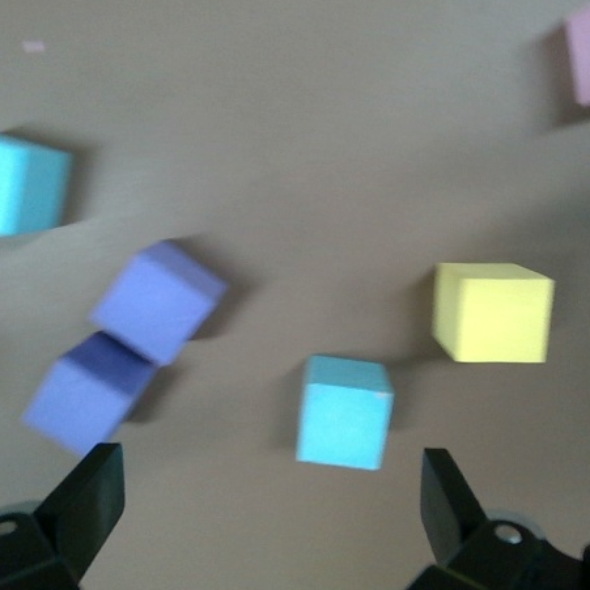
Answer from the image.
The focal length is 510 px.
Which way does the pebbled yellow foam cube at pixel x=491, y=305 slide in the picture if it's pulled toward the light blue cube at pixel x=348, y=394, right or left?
left
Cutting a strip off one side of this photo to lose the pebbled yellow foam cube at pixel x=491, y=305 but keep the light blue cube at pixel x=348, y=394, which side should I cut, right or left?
right
